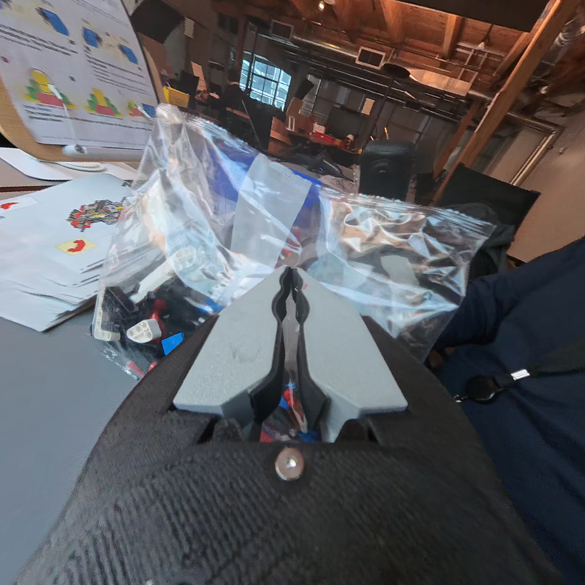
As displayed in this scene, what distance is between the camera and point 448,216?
5.37 inches

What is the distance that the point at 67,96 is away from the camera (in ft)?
1.323

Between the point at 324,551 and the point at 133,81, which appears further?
the point at 133,81

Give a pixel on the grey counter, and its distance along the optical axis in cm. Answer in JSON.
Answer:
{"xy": [47, 395], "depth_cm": 18.3}

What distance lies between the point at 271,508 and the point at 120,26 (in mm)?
797

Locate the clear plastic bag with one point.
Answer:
(380,240)

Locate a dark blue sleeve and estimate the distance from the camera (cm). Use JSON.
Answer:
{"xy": [487, 308], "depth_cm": 37.3}

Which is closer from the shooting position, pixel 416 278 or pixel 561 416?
pixel 416 278

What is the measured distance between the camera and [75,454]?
0.162 meters

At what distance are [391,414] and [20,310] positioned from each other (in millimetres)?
324

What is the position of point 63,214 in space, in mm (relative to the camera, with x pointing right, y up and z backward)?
(-318, 108, -340)

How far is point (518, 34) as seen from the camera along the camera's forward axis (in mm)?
4470

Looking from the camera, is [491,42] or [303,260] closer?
[303,260]

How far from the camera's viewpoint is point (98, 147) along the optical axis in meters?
0.433

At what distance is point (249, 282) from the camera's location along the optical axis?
153mm

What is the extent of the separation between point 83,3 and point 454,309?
0.750 metres

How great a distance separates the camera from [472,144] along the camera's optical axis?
10.143ft

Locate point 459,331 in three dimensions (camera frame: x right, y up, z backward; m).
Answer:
(0.258, -0.060, -0.380)

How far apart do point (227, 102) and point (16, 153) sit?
3694 millimetres

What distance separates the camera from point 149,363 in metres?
0.177
